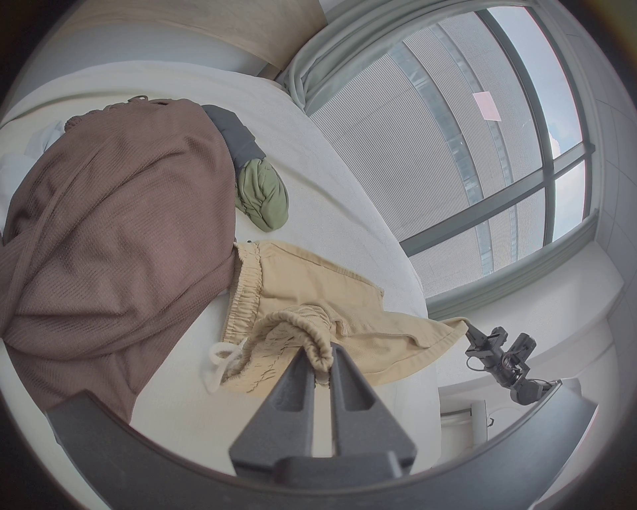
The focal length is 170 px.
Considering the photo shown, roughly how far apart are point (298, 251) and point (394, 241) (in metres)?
1.054

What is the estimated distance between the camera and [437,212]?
1240 millimetres

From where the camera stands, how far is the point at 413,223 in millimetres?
1349

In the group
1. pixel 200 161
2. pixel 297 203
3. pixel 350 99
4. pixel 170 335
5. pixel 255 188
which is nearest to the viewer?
pixel 170 335

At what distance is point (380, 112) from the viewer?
34.33 inches

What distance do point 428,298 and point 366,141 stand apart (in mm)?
1658

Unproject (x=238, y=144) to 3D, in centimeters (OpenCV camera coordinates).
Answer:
(-12.1, -16.8, 21.9)

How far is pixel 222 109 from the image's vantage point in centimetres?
20.9

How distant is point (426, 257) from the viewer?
1421mm

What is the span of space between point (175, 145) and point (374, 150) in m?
1.221

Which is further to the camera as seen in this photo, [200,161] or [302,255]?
[302,255]

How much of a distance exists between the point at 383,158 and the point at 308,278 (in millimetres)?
1157

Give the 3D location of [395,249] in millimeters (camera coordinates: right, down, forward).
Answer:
(497, -40, 1060)

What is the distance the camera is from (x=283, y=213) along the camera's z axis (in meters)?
0.281

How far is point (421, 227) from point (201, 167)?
158.8 cm

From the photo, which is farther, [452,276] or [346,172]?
[452,276]

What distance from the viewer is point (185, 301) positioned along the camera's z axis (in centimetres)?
12.9

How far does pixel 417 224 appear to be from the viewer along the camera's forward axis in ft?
4.427

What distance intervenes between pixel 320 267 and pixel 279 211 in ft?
0.419

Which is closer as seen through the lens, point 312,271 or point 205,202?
point 205,202

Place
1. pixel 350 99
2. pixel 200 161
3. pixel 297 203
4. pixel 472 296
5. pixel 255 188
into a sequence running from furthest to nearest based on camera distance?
pixel 472 296 → pixel 350 99 → pixel 297 203 → pixel 255 188 → pixel 200 161

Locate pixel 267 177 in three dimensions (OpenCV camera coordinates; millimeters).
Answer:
(-83, -125, 257)

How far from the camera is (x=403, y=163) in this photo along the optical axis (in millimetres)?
1054
